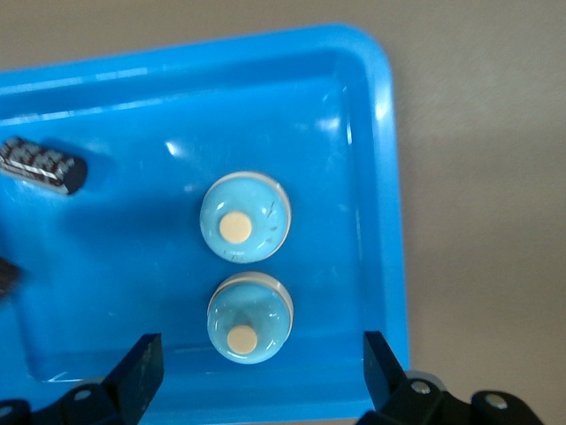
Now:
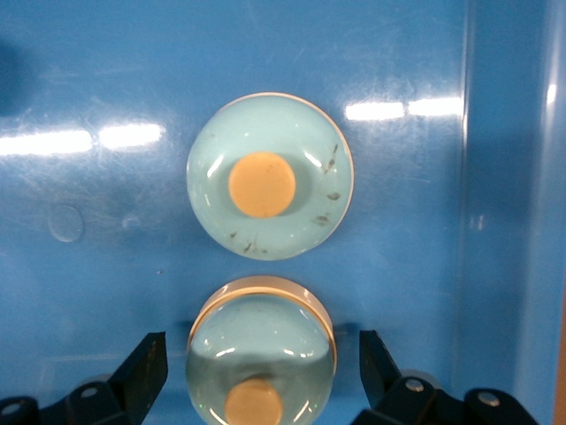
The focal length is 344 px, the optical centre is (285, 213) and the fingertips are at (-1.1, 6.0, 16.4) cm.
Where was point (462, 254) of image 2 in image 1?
[361, 248]
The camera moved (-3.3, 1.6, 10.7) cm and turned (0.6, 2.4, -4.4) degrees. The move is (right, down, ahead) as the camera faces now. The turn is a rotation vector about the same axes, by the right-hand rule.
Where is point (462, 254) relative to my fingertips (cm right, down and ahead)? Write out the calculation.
Same point in image 1: (361, 248)
Lens distortion: small
Without the rotation = (361, 248) rotated by (-0.6, -2.4, 4.4) degrees = (343, 256)
Shift in x = 343 - 462 = -119 px
Pixels from centre = 343 - 285 = 58 px
Depth = (focal length * move right - pixels from centre * move ahead) / shift = (344 * (-3.3) - 58 * 10.7) / (-119) = (-1135.2 - 620.6) / (-119) = -1755.8 / (-119) = 14.8 cm
Right of the camera = (x - centre x) * depth / focal length = (462 - 285) * 14.8 / 344 = 7.6 cm
Down from the camera = (y - centre y) * depth / focal length = (254 - 213) * 14.8 / 344 = 1.8 cm
From the fingertips = (right, down, depth) - fingertips = (7.6, 1.8, 14.8) - (-1.1, 6.0, 16.4) = (8.7, -4.2, -1.6) cm
Would the fingertips close on that exact spot? no
